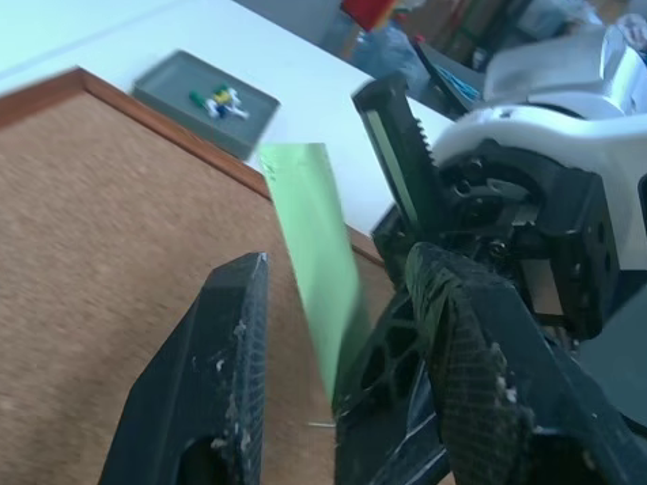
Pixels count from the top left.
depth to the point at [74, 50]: 35.5 cm
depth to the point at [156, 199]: 26.0 cm
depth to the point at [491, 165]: 14.7 cm
